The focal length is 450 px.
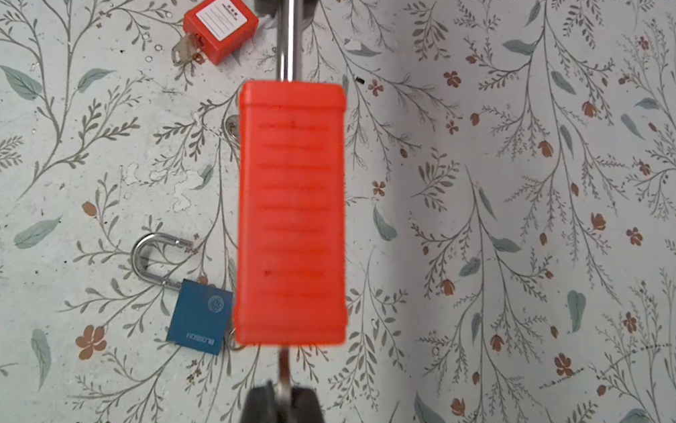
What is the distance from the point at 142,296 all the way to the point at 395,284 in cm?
18.2

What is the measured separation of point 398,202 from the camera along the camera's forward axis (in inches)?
14.62

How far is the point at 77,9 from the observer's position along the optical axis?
0.999ft

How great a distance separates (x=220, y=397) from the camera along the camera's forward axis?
0.30 metres

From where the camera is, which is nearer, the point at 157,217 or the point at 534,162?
the point at 157,217

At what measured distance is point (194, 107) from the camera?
0.32 meters

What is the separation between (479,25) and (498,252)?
205 mm

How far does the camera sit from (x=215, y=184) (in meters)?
0.32

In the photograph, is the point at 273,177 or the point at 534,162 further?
the point at 534,162

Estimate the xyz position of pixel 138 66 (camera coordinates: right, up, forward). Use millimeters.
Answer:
(-150, 103, 314)

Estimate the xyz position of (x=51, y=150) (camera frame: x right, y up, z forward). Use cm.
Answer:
(-19.5, 3.9, 28.3)

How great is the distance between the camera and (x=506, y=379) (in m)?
0.38

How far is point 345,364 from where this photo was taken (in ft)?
1.08

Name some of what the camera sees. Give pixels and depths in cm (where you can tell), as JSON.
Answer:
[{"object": "thin metal key", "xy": [282, 367]}, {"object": "blue padlock", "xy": [200, 314], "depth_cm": 28.7}]

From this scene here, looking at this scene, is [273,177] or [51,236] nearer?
[273,177]

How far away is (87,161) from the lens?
290 mm

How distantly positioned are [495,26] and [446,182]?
17.1 cm

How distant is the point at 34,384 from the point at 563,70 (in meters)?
0.51
